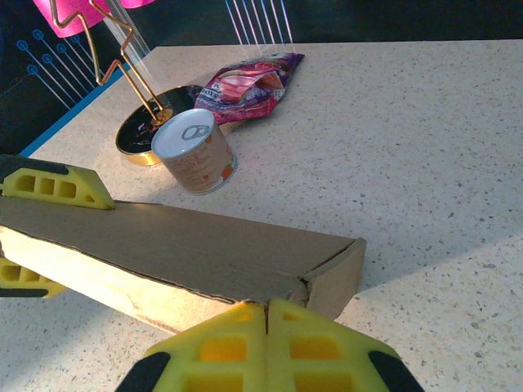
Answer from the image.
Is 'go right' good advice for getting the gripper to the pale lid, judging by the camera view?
No

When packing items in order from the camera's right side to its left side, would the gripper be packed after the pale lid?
No

